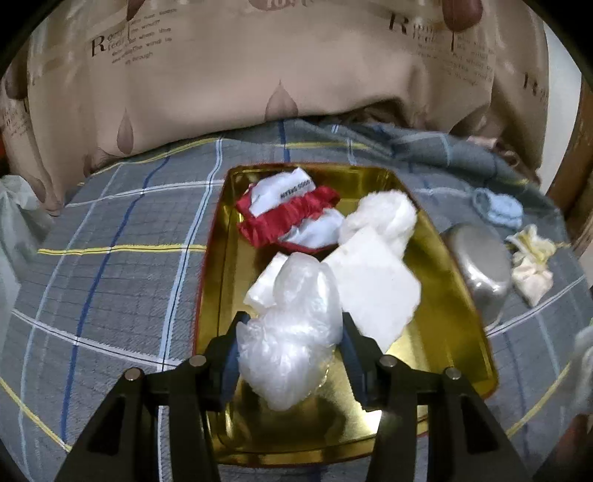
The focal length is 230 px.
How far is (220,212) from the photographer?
17.1cm

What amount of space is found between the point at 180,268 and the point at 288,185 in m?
0.12

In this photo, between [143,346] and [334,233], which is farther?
[334,233]

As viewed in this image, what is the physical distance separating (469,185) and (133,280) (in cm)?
50.4

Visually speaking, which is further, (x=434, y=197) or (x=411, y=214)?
(x=434, y=197)

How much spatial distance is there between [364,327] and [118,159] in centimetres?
50.0

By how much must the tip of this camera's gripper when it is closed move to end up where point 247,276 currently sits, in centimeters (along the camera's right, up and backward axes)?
(-3.7, 1.8, -5.4)

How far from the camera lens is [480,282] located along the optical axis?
14.3 centimetres

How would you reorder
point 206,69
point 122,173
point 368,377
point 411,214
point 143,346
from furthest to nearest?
1. point 122,173
2. point 206,69
3. point 411,214
4. point 143,346
5. point 368,377

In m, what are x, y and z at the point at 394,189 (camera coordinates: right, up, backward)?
(0.107, 0.069, -0.214)

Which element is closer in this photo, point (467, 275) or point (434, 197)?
point (467, 275)

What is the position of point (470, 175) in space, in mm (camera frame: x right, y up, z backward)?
(324, 147, -299)

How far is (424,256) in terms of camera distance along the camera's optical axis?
17.5 centimetres

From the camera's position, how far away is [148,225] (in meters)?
0.22

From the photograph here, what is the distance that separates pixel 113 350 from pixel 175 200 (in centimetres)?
18.5

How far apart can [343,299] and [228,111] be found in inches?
12.34

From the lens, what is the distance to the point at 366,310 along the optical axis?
0.430 feet

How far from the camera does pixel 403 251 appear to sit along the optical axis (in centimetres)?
18.1

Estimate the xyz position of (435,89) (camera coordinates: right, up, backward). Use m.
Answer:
(0.242, 0.282, -0.247)

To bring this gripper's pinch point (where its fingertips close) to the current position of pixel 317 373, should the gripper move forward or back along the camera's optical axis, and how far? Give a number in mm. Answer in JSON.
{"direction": "back", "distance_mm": 37}

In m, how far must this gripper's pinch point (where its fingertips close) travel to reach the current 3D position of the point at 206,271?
0.06

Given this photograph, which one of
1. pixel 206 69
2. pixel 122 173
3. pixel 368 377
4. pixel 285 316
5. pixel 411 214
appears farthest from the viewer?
pixel 122 173

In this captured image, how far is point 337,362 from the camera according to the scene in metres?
0.14

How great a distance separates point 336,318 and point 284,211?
10.1 cm

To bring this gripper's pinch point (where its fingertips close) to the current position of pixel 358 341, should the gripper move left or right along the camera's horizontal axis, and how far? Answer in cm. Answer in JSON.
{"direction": "right", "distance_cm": 2.9}

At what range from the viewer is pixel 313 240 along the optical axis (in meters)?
0.18

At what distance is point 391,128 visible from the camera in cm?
29.6
